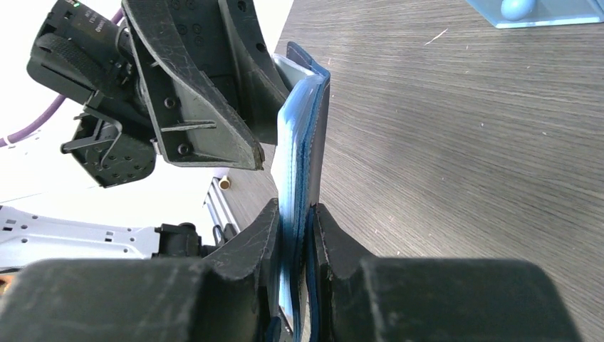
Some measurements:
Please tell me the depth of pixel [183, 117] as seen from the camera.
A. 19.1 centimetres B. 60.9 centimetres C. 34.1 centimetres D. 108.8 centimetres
A. 19.1 centimetres
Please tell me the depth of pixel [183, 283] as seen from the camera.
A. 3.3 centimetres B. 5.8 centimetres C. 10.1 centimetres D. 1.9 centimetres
A. 3.3 centimetres
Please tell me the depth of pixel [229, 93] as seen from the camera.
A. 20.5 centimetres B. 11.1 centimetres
A. 20.5 centimetres
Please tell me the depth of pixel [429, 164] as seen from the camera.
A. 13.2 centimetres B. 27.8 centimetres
B. 27.8 centimetres
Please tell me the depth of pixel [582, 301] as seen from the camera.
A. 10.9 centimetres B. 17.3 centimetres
B. 17.3 centimetres
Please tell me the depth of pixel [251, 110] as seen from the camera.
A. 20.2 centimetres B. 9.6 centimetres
A. 20.2 centimetres
